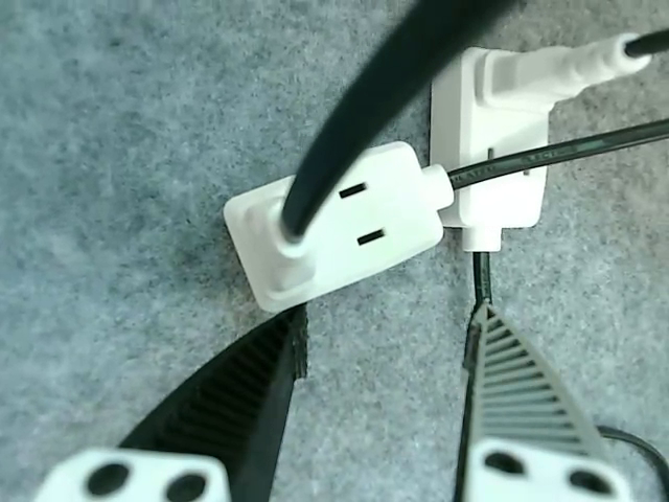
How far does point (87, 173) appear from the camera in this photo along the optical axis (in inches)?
4.61

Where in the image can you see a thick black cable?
(367, 115)

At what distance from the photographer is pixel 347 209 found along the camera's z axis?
0.370 feet

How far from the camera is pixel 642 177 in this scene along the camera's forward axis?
176 millimetres

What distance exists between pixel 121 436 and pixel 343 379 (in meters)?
0.061

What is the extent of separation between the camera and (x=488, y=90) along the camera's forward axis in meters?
0.127

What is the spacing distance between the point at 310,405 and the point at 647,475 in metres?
0.142

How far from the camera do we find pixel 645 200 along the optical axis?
6.98 inches

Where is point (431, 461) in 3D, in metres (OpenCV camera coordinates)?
(0.031, 0.067, 0.150)

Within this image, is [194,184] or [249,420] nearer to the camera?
[249,420]

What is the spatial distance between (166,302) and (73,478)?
0.058m

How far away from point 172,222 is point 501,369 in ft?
0.285

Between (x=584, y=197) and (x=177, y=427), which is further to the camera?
(x=584, y=197)

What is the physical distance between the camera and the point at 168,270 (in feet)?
0.406

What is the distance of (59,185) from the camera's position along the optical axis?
11.5 centimetres

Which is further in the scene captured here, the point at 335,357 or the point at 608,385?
the point at 608,385

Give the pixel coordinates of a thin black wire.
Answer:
(563, 145)

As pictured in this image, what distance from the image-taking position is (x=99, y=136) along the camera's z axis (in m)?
0.118

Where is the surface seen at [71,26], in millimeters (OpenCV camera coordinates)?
(-64, -55, 115)
